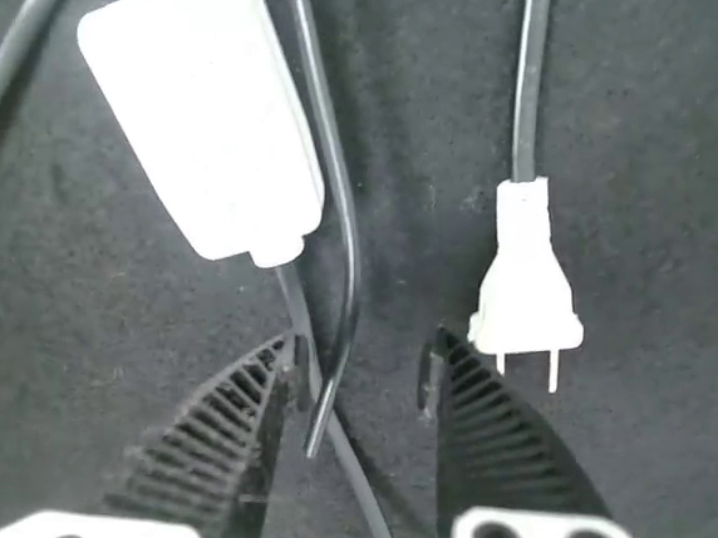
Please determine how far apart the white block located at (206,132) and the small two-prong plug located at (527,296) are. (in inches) Approx. 3 inches.
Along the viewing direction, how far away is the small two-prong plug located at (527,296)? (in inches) Approx. 5 inches.
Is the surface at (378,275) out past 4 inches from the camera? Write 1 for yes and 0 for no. 1
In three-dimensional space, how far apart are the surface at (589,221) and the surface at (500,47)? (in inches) Approx. 2 inches.
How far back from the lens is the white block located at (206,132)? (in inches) Approx. 4 inches.
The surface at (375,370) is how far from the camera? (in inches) Approx. 6 inches.
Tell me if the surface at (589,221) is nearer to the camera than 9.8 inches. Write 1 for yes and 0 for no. 1
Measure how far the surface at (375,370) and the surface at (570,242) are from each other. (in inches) Approx. 2 inches.
